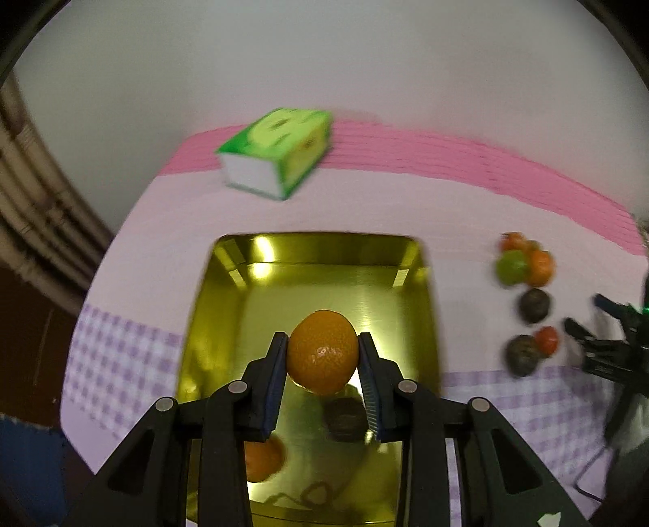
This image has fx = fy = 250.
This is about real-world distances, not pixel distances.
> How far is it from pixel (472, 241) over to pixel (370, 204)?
124 millimeters
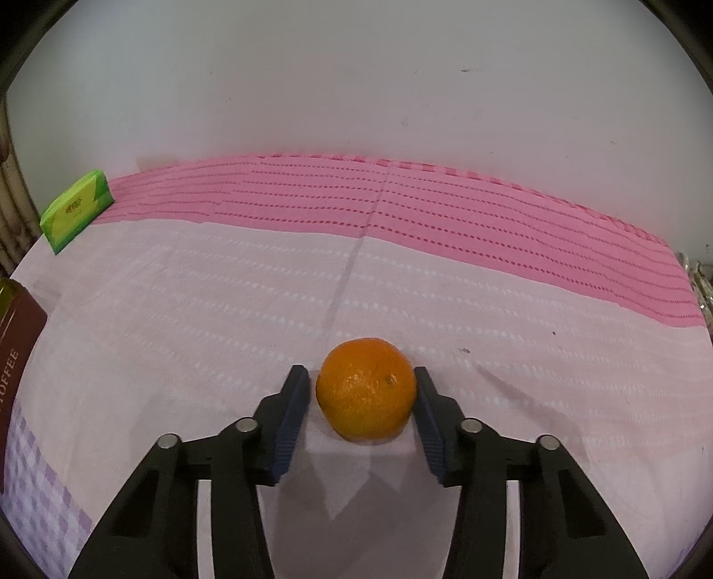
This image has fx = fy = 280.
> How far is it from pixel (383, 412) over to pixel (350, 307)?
70 millimeters
